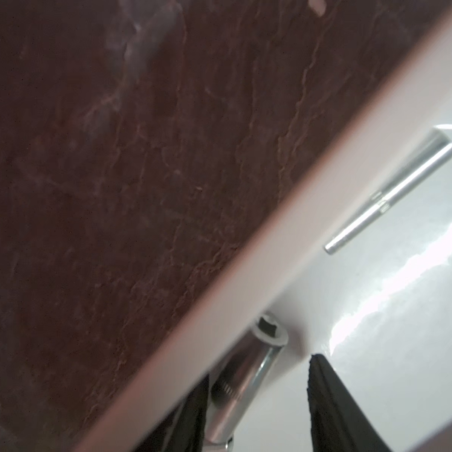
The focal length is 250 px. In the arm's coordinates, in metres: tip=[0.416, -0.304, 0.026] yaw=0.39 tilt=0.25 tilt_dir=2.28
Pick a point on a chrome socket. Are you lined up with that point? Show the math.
Chrome socket: pixel (247, 376)
Where the gripper would land: (258, 368)
Gap right in the picture ≈ -0.003 m
Gap up in the picture ≈ 0.003 m
Picture right, in the arm's axes = (cos(yaw), sin(yaw)) = (cos(0.39), sin(0.39)) = (0.925, 0.380)
Picture up, in the arm's axes = (-sin(yaw), cos(yaw)) = (-0.380, 0.925)
Move = gap right × picture right + gap up × picture up = -0.003 × (0.925, 0.380) + 0.003 × (-0.380, 0.925) = (-0.004, 0.002) m
Goal = tip + move = (0.416, -0.304) + (-0.004, 0.002) = (0.412, -0.302) m
Distance to move = √((-0.004)² + 0.002²) = 0.004 m
Lined up (within 0.02 m)? 0.004 < 0.02, so yes
